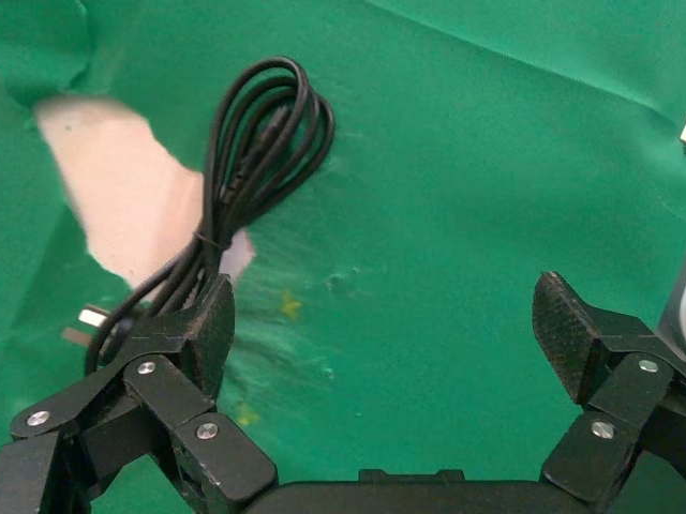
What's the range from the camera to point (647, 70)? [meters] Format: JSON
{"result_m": 0.294}
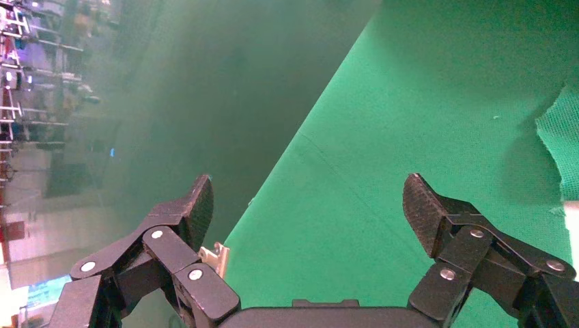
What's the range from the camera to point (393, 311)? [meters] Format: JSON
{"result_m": 0.070}
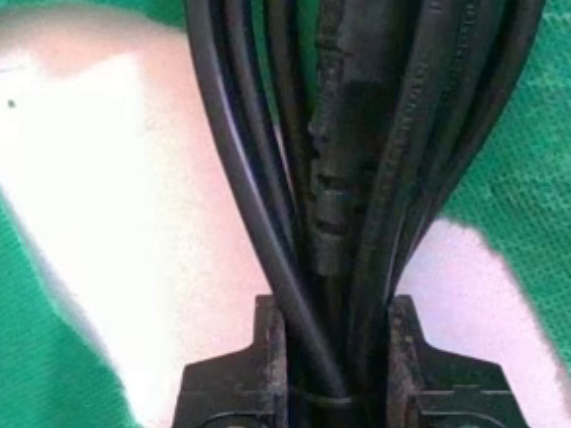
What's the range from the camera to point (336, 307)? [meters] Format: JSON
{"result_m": 0.150}
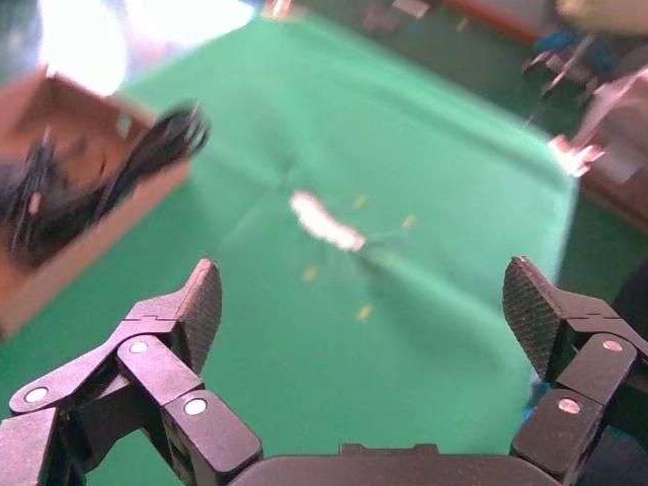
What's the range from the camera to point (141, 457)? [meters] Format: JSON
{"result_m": 0.319}
